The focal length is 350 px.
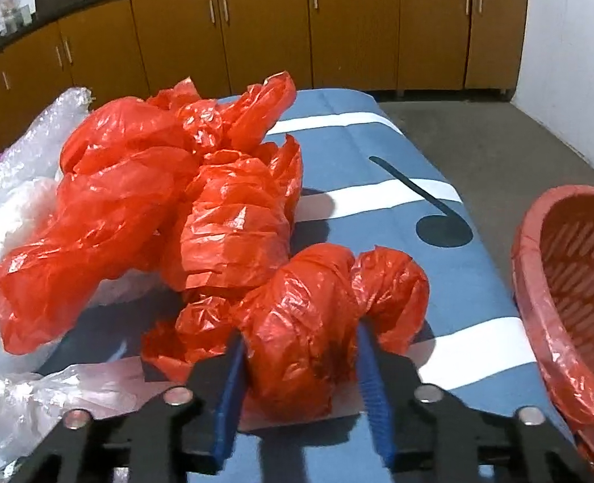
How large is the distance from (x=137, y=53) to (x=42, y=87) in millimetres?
536

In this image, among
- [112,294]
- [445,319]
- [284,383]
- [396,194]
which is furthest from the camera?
[396,194]

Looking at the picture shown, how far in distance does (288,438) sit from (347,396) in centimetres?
3.1

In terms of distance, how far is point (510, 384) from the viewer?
0.128m

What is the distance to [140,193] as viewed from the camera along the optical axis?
12.4 cm

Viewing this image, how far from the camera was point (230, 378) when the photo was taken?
0.088 metres

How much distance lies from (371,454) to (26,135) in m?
0.268

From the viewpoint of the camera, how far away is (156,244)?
137 mm

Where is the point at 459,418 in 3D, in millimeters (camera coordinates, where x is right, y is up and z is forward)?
(36, -40, 65)

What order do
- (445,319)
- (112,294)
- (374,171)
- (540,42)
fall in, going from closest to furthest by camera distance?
(445,319) < (112,294) < (374,171) < (540,42)

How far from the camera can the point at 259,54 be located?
1366 mm

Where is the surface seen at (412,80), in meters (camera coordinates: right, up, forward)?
(0.561, 0.784, 1.517)

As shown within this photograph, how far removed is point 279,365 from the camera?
104mm

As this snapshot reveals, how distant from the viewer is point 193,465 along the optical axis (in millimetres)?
63

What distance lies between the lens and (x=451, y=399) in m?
0.072

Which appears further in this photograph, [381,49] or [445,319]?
[381,49]

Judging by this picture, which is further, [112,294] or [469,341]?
[112,294]

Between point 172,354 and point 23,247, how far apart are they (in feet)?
0.230

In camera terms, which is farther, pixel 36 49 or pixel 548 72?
pixel 548 72

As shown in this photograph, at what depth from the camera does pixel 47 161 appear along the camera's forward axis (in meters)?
0.180

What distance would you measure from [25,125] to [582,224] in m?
2.098

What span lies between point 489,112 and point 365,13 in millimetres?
797

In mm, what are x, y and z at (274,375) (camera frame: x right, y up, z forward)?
(-7, -42, 105)
